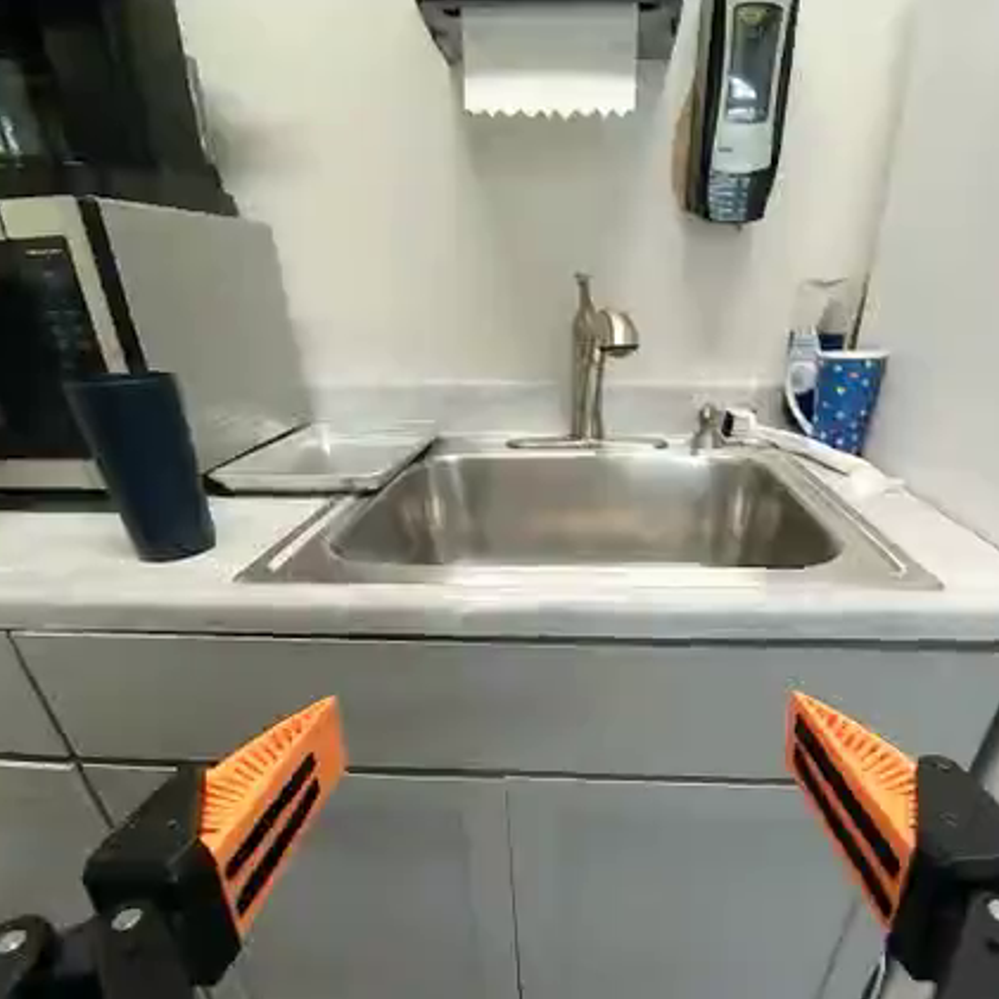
camera frame is x right, y down, z forward. where is the silver tap, in millimeters?
53, -300, 678
From the gripper camera's point of view, where exactly is the paper towel dispenser? Please answer with x, y, z in millimeters using the axes x right, y down, z forward.
-139, -678, 687
